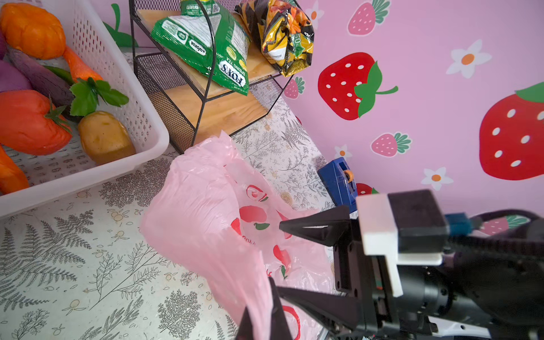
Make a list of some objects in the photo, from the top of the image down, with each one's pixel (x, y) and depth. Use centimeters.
- green snack bag: [187, 34]; 24.5 cm
- yellow black snack bag: [284, 34]; 32.9 cm
- orange carrot: [78, 69]; 29.9 cm
- brown potato: [104, 139]; 28.1 cm
- white plastic basket: [68, 170]; 28.8 cm
- blue tape dispenser: [337, 176]; 54.2 cm

